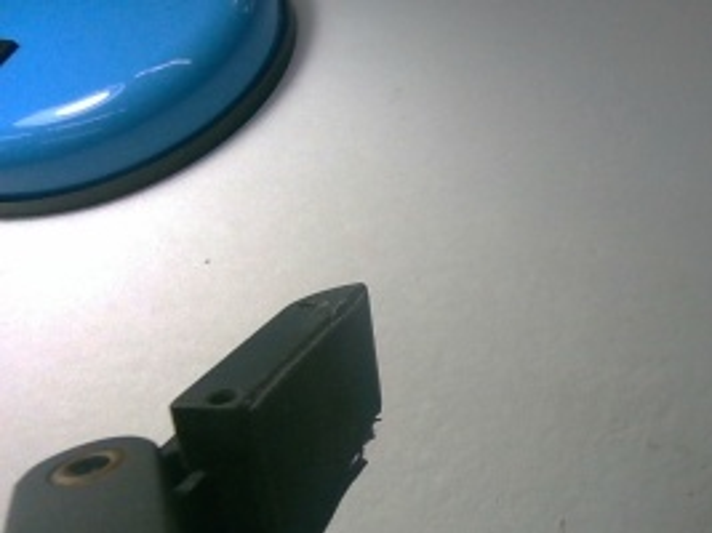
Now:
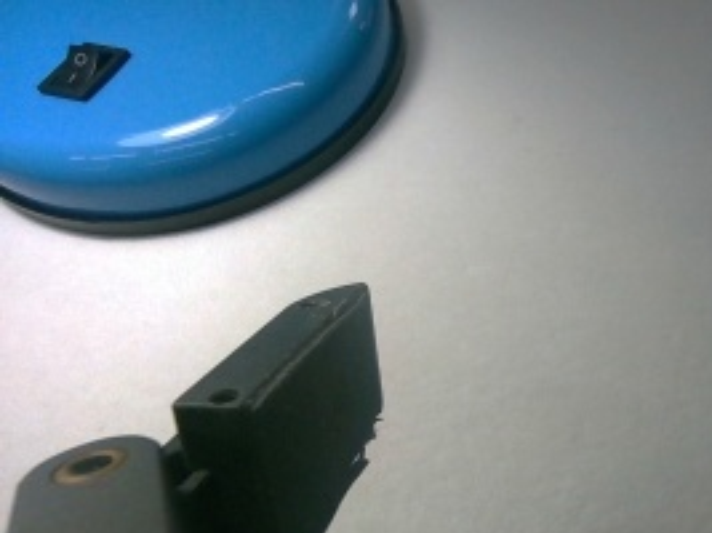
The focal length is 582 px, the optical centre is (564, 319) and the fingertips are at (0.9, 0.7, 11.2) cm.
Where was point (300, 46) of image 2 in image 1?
[183, 28]
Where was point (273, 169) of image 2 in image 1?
[166, 143]
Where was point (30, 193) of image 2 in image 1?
out of view
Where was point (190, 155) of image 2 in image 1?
[81, 134]
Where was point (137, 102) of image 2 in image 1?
[29, 85]
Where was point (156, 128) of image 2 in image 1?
[48, 107]
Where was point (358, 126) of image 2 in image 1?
[248, 103]
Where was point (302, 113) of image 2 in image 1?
[191, 90]
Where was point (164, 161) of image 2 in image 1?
[55, 139]
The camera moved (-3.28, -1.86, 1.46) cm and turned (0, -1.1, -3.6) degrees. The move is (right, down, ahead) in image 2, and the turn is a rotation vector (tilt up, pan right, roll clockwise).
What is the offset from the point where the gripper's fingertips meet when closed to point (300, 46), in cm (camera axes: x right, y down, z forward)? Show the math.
Match in image 1: (183, 28)
Lens distortion: small
Corrected for the turn = (183, 28) rotated by (0, 1.1, 3.6) degrees = (217, 9)
Parallax in x = 217 - 300 = -83 px
Pixels from centre = 217 - 564 = -347 px
Depth = (focal length * move right - pixels from centre * move ahead) / parallax = (582 * (-3.28) - (-347) * 1.46) / (-83) = (-1908.96 - (-506.62)) / (-83) = -1402.34 / (-83) = 16.9 cm
Right of the camera ≈ -7.8 cm
Down from the camera ≈ -8.0 cm
Offset = (right, down, depth) - fingertips = (-7.8, -8.0, 16.9) - (0.9, 0.7, 11.2) = (-8.7, -8.7, 5.7) cm
Is that point where the fingertips would close? no
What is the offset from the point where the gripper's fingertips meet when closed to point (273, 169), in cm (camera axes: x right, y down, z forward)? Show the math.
Match in image 1: (166, 143)
Lens distortion: small
Corrected for the turn = (166, 143) rotated by (0, 1.1, 3.6) degrees = (194, 121)
Parallax in x = 194 - 273 = -79 px
Pixels from centre = 194 - 564 = -370 px
Depth = (focal length * move right - pixels from centre * move ahead) / parallax = (582 * (-3.28) - (-370) * 1.46) / (-79) = (-1908.96 - (-540.2)) / (-79) = -1368.76 / (-79) = 17.3 cm
Right of the camera = (x - centre x) * depth / focal length = (273 - 564) * 17.3 / 582 = -8.7 cm
Down from the camera = (y - centre y) * depth / focal length = (169 - 319) * 17.3 / 582 = -4.5 cm
Offset = (right, down, depth) - fingertips = (-8.7, -4.5, 17.3) - (0.9, 0.7, 11.2) = (-9.6, -5.2, 6.1) cm
Is that point where the fingertips would close? no
